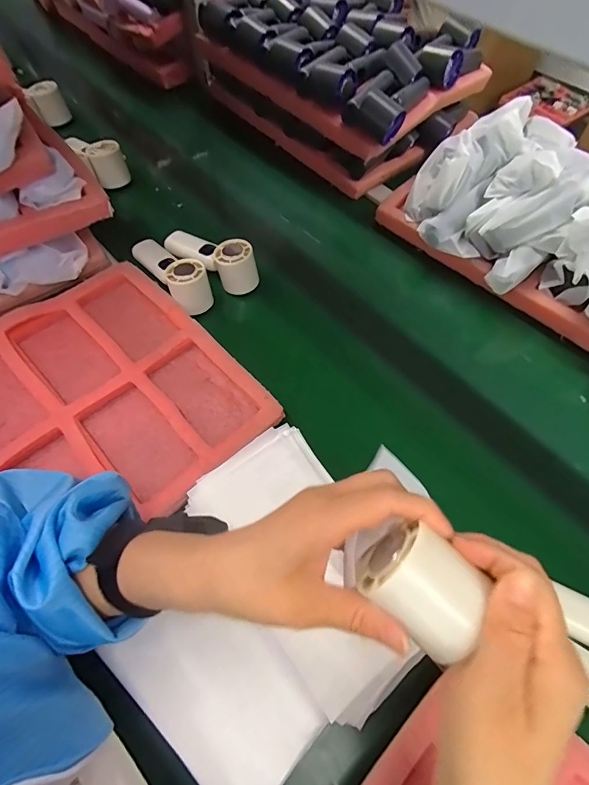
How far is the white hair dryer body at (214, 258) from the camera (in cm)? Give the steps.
Endpoints: (175, 231), (257, 288)
True size: about 14.6 cm
Apparent size = sqrt((257 - 175)^2 + (288 - 231)^2) = 100 px
Focal length: about 410 px
Distance = focal length * true size / apparent size = 410 * 14.6 / 100 = 59.9 cm
